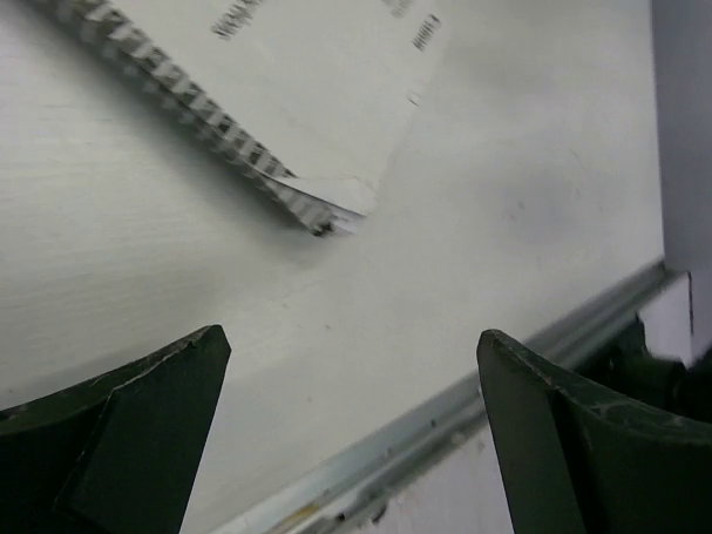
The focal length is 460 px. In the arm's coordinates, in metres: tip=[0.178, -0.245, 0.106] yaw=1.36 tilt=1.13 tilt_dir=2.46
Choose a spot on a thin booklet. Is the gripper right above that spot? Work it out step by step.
Thin booklet: pixel (303, 88)
Where the gripper would land: (234, 330)
Gap right in the image ≈ 0.021 m
Gap up in the image ≈ 0.111 m
Image right, in the arm's axes = (cos(yaw), sin(yaw)) = (cos(1.36), sin(1.36)) = (0.209, 0.978)
Image up, in the arm's axes = (-sin(yaw), cos(yaw)) = (-0.978, 0.209)
Move = gap right × image right + gap up × image up = 0.021 × (0.209, 0.978) + 0.111 × (-0.978, 0.209) = (-0.104, 0.044) m
Target = tip + move = (0.178, -0.245) + (-0.104, 0.044) = (0.074, -0.201) m
Distance to move = √((-0.104)² + 0.044²) = 0.113 m
Lined up (within 0.02 m)? 0.113 ≥ 0.02, so no
